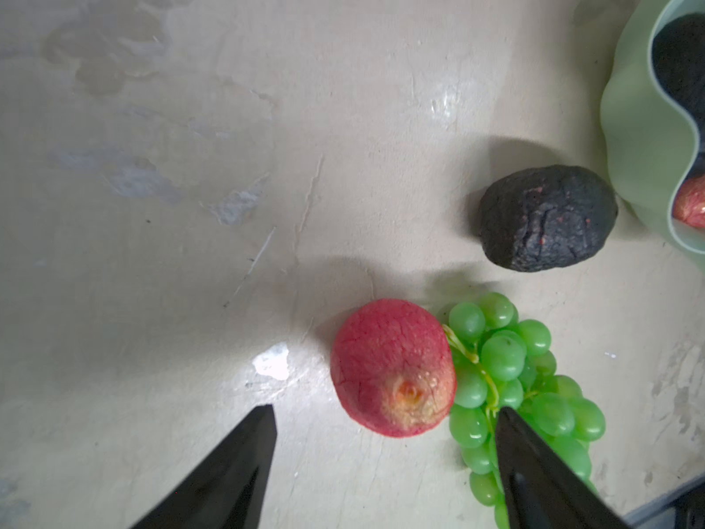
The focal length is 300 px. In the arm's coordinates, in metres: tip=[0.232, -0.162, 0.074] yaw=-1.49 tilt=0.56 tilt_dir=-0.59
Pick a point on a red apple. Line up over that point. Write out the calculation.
Red apple: at (391, 355)
Spot straight below the gripper: (360, 395)
Error right in the picture ≈ 0.011 m
Error up in the picture ≈ 0.014 m
Picture right, in the arm's axes = (cos(yaw), sin(yaw)) = (cos(-1.49), sin(-1.49)) = (0.081, -0.997)
Picture up, in the arm's axes = (-sin(yaw), cos(yaw)) = (0.997, 0.081)
Move = error right × picture right + error up × picture up = 0.011 × (0.081, -0.997) + 0.014 × (0.997, 0.081) = (0.015, -0.010) m
New position = tip + move = (0.232, -0.162) + (0.015, -0.010) = (0.247, -0.172) m
Length of the move = √(0.015² + (-0.010)²) = 0.018 m
Lined up before moving (within 0.02 m)? 0.018 < 0.02, so yes
